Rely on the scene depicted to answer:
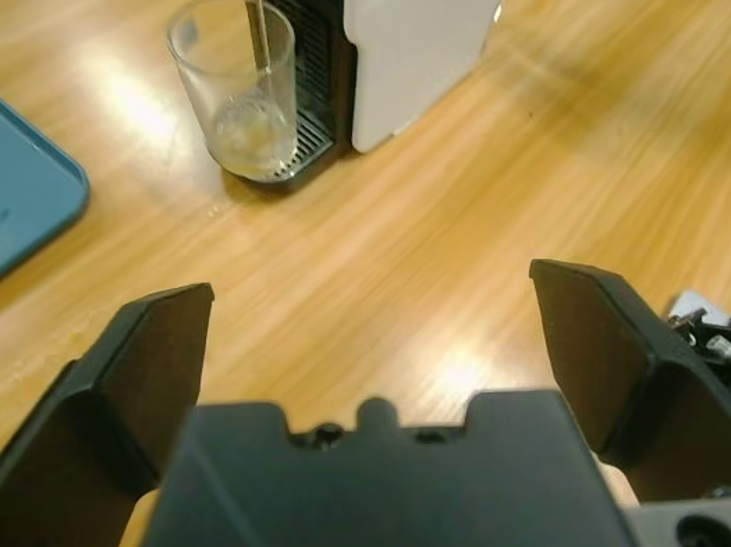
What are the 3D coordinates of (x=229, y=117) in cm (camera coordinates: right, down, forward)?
(-8.6, -9.8, 27.2)

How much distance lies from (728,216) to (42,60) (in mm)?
638

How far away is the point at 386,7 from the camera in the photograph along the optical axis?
267 millimetres

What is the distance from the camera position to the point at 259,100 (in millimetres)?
266

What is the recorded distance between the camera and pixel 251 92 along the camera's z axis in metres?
0.258

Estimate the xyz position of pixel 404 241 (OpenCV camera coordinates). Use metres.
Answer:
(0.031, -0.025, 0.333)

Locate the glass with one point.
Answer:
(236, 86)

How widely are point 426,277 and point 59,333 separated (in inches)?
10.13

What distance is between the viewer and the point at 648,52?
19.23 inches

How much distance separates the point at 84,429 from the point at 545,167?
0.401 m

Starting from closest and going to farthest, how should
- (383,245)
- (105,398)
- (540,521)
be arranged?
(540,521) < (105,398) < (383,245)

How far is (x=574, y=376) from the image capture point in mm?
95

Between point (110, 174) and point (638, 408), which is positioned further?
point (110, 174)

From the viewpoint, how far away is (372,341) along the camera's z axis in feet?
0.954

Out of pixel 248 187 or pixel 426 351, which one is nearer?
pixel 426 351

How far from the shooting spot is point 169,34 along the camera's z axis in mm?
252

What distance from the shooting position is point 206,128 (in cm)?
29.0

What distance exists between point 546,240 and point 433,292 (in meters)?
0.113
